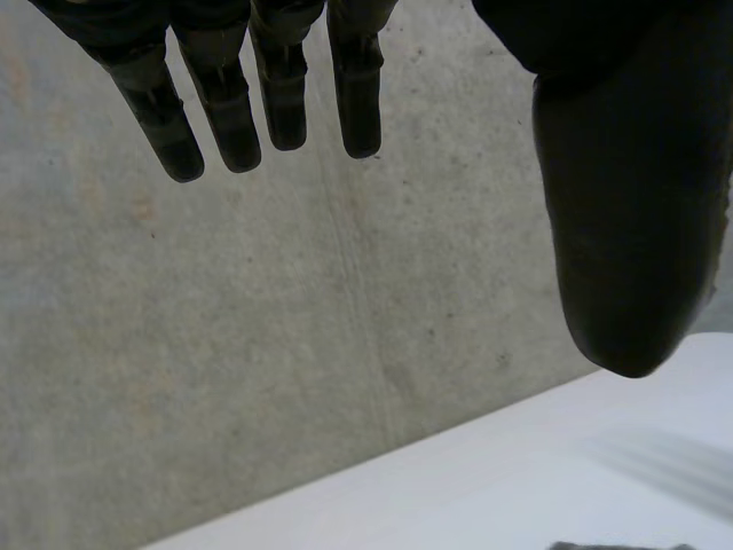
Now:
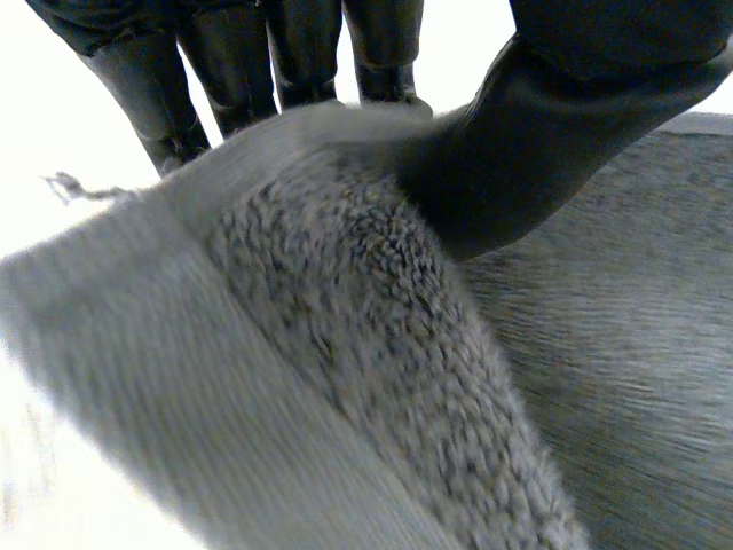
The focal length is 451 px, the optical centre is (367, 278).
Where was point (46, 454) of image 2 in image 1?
out of view
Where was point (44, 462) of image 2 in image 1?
out of view
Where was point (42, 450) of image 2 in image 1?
out of view
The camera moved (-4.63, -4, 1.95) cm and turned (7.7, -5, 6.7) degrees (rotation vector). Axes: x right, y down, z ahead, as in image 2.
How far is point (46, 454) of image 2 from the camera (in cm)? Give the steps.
Match in image 1: out of view, so can't triangulate
Depth ~ 50.6 cm
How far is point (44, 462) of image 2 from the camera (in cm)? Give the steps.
Match in image 1: out of view, so can't triangulate
Depth ~ 50.4 cm
